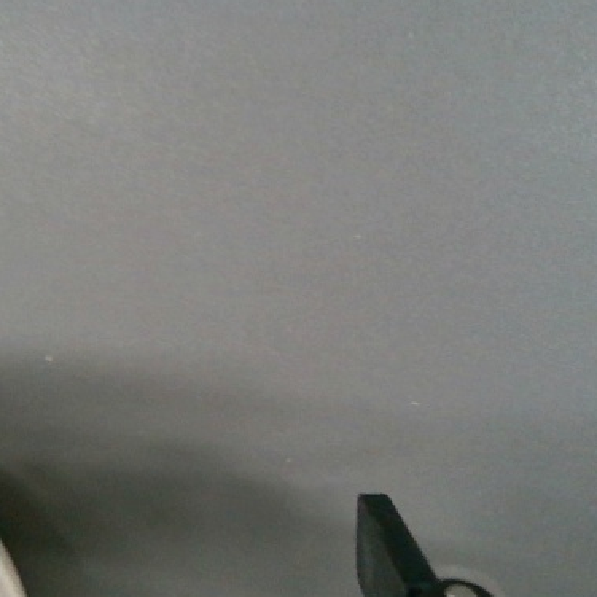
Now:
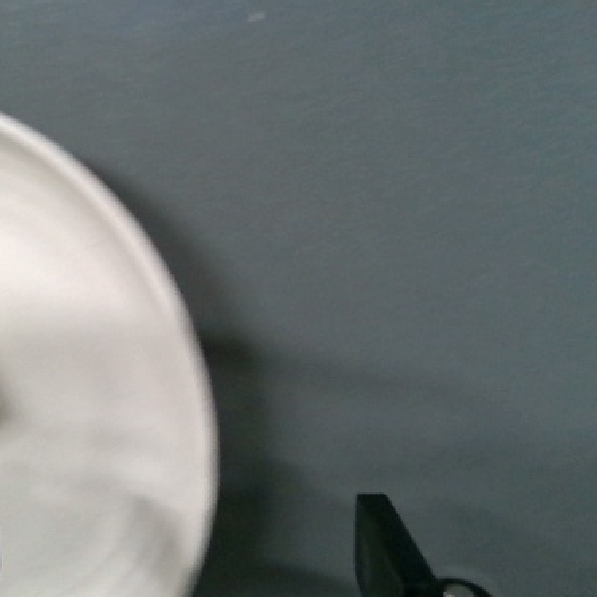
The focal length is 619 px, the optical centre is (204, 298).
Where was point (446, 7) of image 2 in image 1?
[164, 356]
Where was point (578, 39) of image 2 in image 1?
[242, 379]
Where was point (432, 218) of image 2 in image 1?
[170, 486]
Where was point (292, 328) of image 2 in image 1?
[94, 554]
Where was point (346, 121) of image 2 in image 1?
[112, 424]
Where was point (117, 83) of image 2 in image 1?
out of view
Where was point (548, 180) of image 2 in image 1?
[235, 463]
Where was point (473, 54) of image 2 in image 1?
[183, 386]
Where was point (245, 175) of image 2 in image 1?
[54, 456]
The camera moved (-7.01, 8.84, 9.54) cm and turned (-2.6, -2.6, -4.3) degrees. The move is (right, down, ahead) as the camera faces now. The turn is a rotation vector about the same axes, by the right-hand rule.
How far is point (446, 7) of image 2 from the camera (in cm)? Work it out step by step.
In image 1: (164, 356)
Lens distortion: small
Without the rotation = (164, 356) rotated by (2.6, 2.6, 4.3) degrees = (189, 326)
Disparity in y = 326 - 7 = 319 px
Pixels from centre = 326 - 298 = 28 px
Depth = (focal length × move down - pixels from centre × move ahead) / disparity = (619 × 8.84 - 28 × 9.54) / 319 = (5471.96 - 267.12) / 319 = 5204.84 / 319 = 16.3 cm
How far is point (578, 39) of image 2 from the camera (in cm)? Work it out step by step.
In image 1: (242, 379)
Lens distortion: small
Without the rotation = (242, 379) rotated by (2.6, 2.6, 4.3) degrees = (265, 355)
Disparity in y = 355 - 39 = 316 px
Pixels from centre = 355 - 298 = 57 px
Depth = (focal length × move down - pixels from centre × move ahead) / disparity = (619 × 8.84 - 57 × 9.54) / 316 = (5471.96 - 543.78) / 316 = 4928.18 / 316 = 15.6 cm
